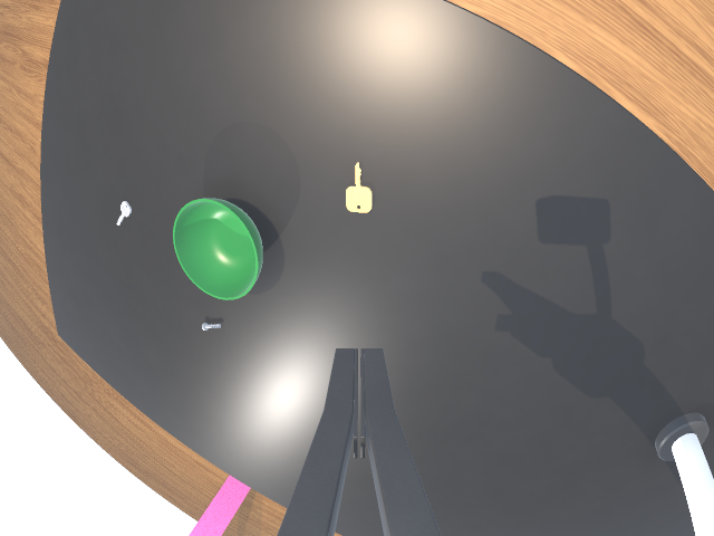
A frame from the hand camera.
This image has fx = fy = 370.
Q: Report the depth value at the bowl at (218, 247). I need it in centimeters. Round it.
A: 45
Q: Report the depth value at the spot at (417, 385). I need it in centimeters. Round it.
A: 46
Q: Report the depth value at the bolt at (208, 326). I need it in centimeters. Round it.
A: 52
